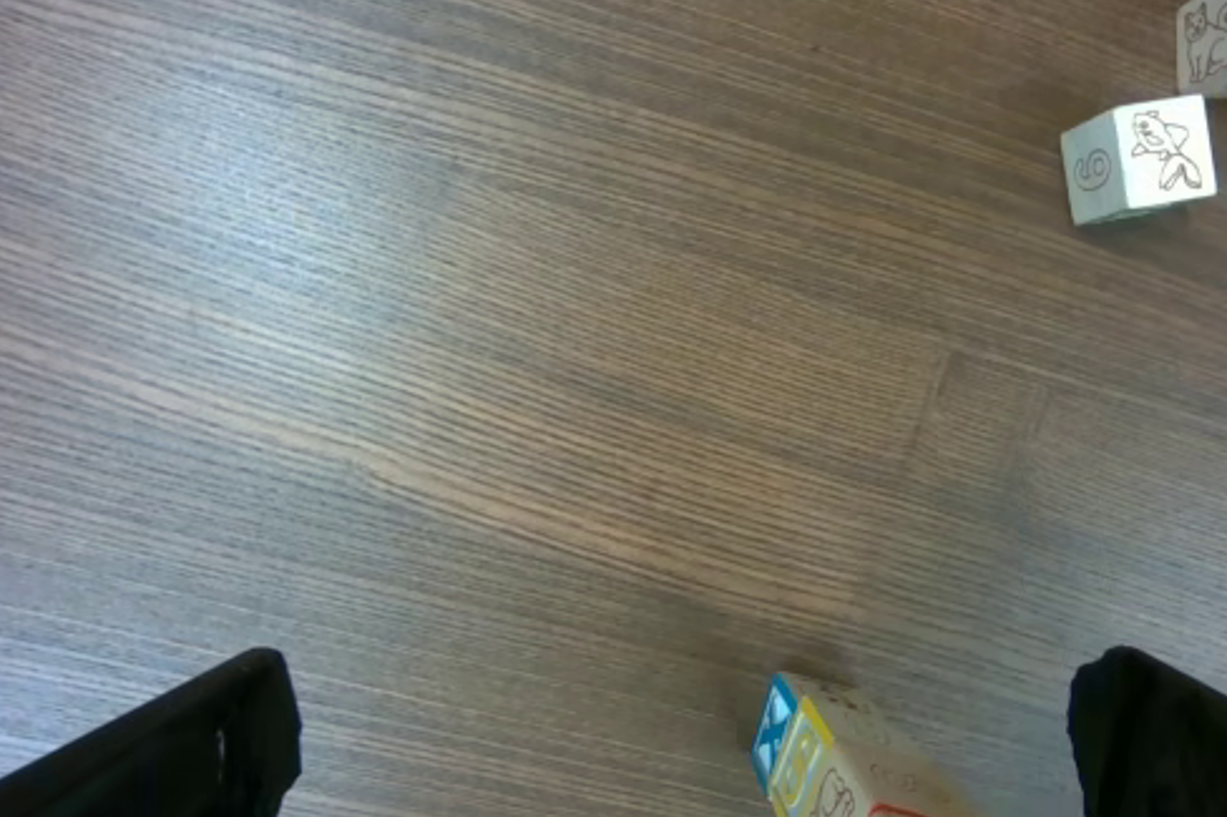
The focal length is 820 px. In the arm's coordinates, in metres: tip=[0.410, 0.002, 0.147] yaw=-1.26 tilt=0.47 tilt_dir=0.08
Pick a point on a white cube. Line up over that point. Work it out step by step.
White cube: pixel (1135, 152)
Going straight down, the gripper lands at: (635, 511)
Gap right in the picture ≈ 0.144 m
Gap up in the picture ≈ 0.108 m
Picture right, in the arm's axes = (cos(yaw), sin(yaw)) = (cos(-1.26), sin(-1.26)) = (0.306, -0.952)
Picture up, in the arm's axes = (-sin(yaw), cos(yaw)) = (0.952, 0.306)
Move = gap right · picture right + gap up · picture up = 0.144 · (0.306, -0.952) + 0.108 · (0.952, 0.306) = (0.147, -0.104) m
Target = tip + move = (0.410, 0.002) + (0.147, -0.104) = (0.557, -0.102) m
Length of the move = √(0.147² + (-0.104)²) = 0.180 m
Lined up before moving (within 0.02 m)? 0.180 ≥ 0.02, so no
